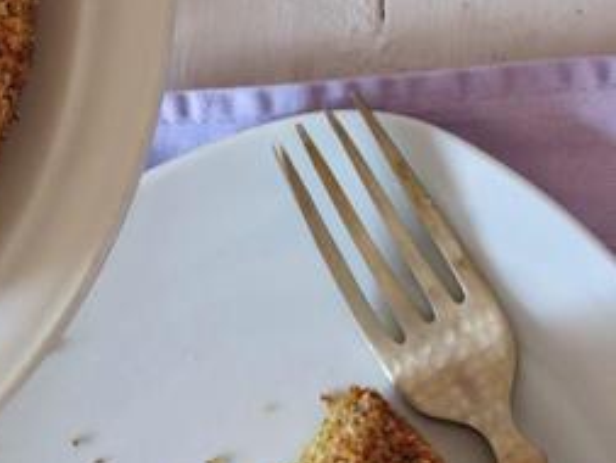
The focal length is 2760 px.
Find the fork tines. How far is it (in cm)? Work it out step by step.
Location: (395, 227)
Edge pixels: (300, 123), (429, 318)
Span in pixels = sqrt((429 - 300)^2 + (318 - 123)^2) = 234 px
Physical span ≈ 5.6 cm
Depth = focal length * physical span / span in pixels = 2760 * 5.6 / 234 = 66.1 cm
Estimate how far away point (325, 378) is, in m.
0.68
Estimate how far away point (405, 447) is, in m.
0.66
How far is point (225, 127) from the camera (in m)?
0.68
